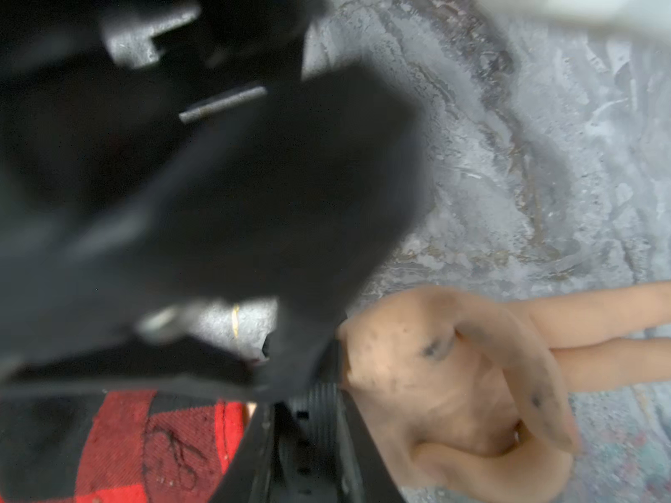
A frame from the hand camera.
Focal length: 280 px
Prompt: distance from fingertips to the red-and-black checked fabric sleeve at <128, 446>? [cm]
Response: 8.9 centimetres

